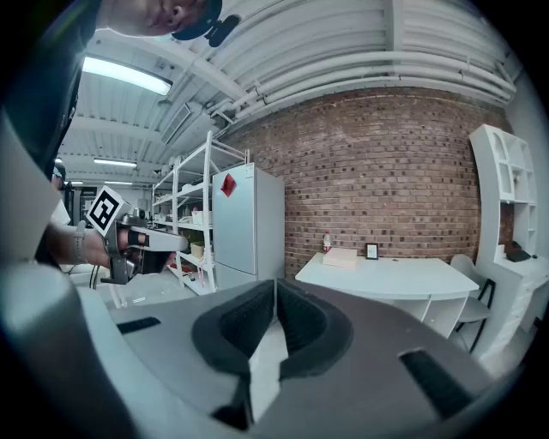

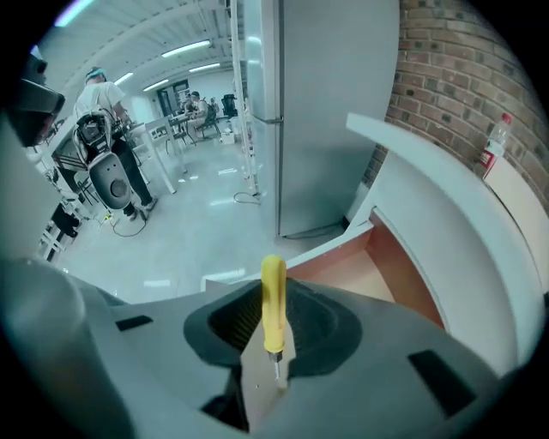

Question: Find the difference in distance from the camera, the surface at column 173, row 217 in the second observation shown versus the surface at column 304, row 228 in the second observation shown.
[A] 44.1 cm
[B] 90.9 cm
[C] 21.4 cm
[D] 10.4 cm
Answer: C

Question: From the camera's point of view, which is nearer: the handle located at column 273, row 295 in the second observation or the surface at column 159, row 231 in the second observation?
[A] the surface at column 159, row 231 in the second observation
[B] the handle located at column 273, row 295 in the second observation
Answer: B

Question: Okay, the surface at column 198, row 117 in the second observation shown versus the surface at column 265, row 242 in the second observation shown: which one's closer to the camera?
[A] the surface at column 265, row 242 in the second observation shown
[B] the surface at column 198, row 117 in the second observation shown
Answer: A

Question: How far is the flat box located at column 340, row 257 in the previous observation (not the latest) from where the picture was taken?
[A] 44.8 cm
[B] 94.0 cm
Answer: B

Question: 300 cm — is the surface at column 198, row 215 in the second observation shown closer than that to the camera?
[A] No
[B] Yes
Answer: B

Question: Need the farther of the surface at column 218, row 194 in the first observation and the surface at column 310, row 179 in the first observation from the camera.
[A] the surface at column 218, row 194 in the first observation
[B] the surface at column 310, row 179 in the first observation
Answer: B

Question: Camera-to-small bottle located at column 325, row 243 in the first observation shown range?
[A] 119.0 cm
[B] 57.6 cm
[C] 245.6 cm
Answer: A

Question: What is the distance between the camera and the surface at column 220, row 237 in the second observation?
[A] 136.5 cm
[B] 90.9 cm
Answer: B

